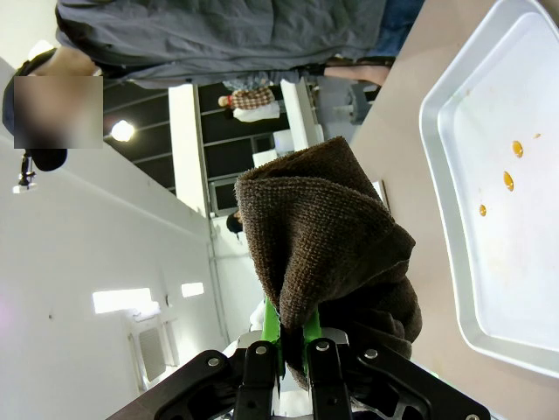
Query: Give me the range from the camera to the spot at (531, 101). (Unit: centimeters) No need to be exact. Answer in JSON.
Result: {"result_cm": 22}
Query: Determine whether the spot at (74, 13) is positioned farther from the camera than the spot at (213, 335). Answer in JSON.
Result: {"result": false}
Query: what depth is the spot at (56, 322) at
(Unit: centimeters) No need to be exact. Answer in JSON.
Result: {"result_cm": 162}
